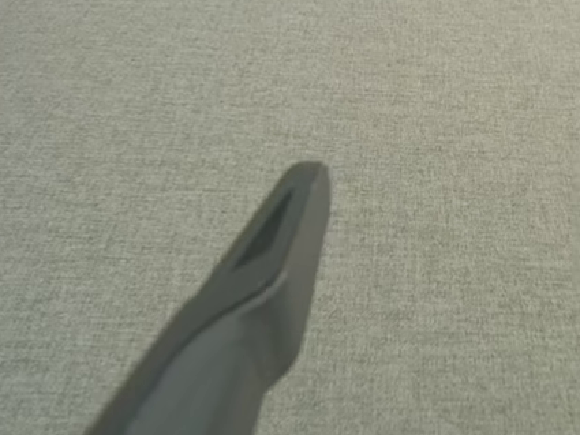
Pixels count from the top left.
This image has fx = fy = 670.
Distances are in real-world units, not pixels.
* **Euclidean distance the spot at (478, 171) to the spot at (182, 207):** 9.7 cm
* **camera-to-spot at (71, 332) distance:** 19.7 cm
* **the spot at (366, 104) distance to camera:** 24.9 cm
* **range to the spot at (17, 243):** 21.8 cm
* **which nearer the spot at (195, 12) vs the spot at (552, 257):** the spot at (552, 257)
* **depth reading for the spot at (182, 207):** 22.2 cm
